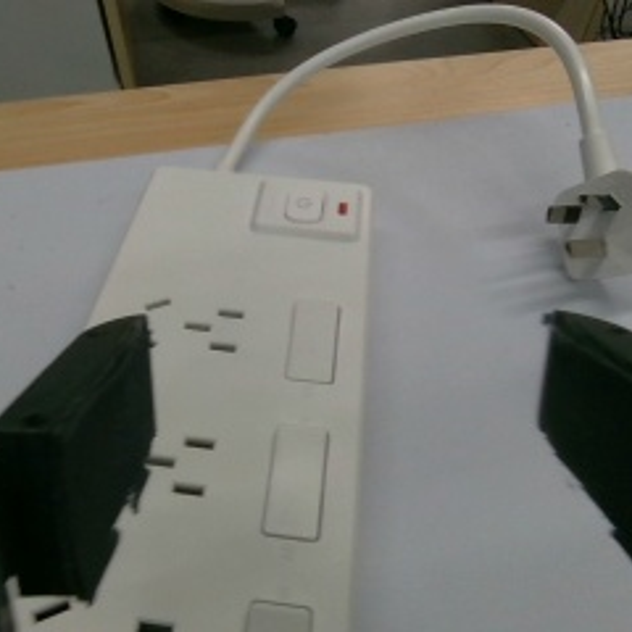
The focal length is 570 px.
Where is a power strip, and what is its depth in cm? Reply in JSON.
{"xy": [243, 259], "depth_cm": 19.4}
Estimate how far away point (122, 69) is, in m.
1.245
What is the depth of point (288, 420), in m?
0.157
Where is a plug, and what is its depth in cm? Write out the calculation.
Position in the image: (614, 211)
Opposite edges: (600, 177), (626, 271)
Size in the image = √((626 - 600)² + (271 - 177)²) = 98 px
Actual size ≈ 3.5 cm
Distance from the camera = focal length × actual size / size in the image = 570 × 3.5 / 98 = 20.4 cm
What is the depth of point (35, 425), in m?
0.065
